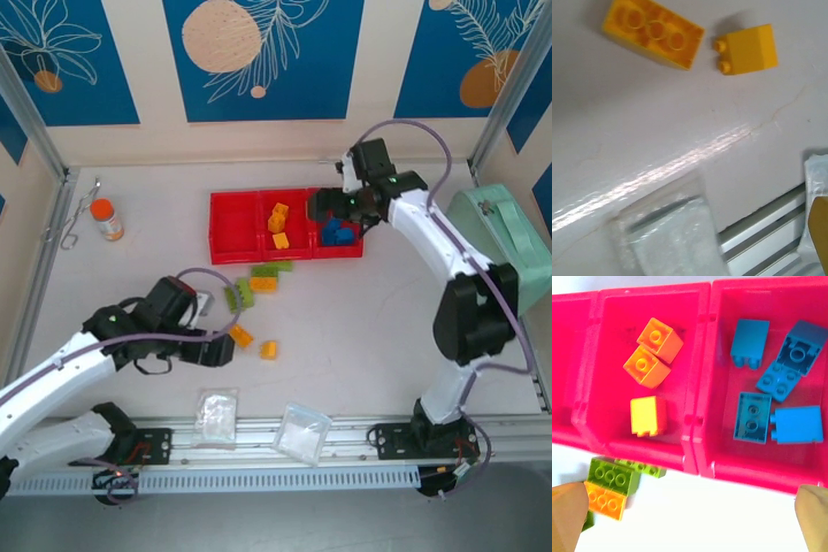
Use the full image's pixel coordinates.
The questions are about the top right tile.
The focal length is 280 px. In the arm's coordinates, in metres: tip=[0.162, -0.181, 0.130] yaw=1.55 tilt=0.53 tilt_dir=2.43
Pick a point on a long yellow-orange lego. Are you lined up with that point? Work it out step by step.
Long yellow-orange lego: pixel (653, 26)
Going straight down, the gripper lands at: (616, 150)
Offset right in the image ≈ 0.022 m
Offset up in the image ≈ 0.084 m
Image right, in the arm's axes = (cos(yaw), sin(yaw)) = (cos(1.55), sin(1.55)) = (0.021, 1.000)
Image up, in the arm's axes = (-sin(yaw), cos(yaw)) = (-1.000, 0.021)
Move = offset right × image right + offset up × image up = 0.022 × (0.021, 1.000) + 0.084 × (-1.000, 0.021) = (-0.084, 0.024) m
New position = tip + move = (0.162, -0.181) + (-0.084, 0.024) = (0.078, -0.157) m
Distance to move = √((-0.084)² + 0.024²) = 0.087 m
Lined up (within 0.02 m)? 0.087 ≥ 0.02, so no
